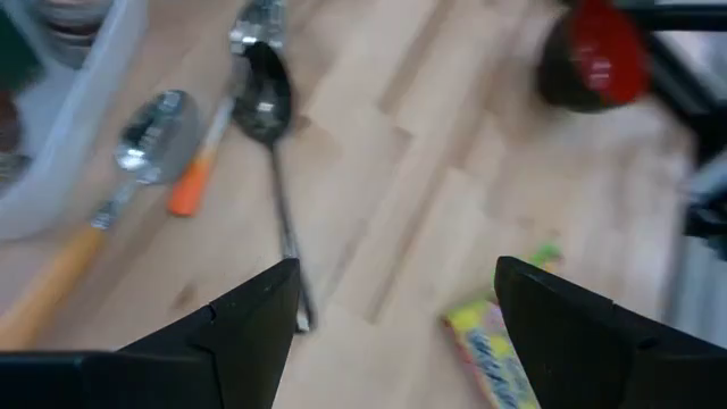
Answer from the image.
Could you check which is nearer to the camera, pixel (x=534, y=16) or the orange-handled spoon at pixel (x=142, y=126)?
the orange-handled spoon at pixel (x=142, y=126)
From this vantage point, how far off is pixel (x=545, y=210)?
0.372m
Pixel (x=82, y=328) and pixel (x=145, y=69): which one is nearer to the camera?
pixel (x=82, y=328)
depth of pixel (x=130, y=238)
0.225m
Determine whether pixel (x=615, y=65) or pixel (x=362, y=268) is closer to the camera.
pixel (x=362, y=268)
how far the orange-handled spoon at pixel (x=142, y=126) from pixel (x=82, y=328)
0.122m
